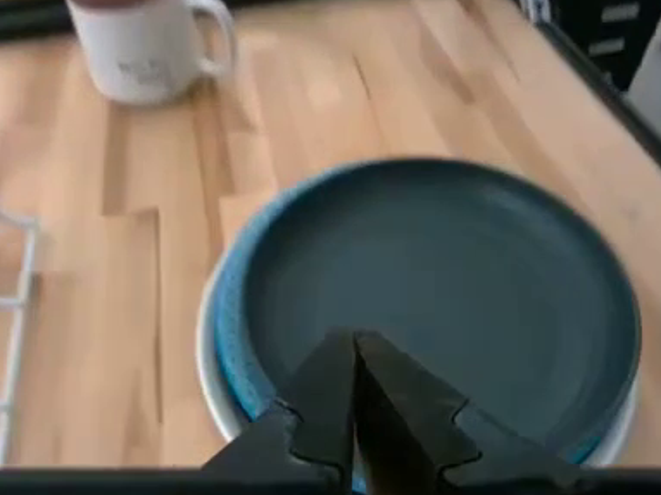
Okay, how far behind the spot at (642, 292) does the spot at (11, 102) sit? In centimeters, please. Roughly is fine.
The spot at (11, 102) is 14 cm farther back.
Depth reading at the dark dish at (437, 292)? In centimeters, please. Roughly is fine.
31 cm, roughly.
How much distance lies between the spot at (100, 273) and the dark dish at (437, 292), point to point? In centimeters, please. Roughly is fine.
I get 22 cm.
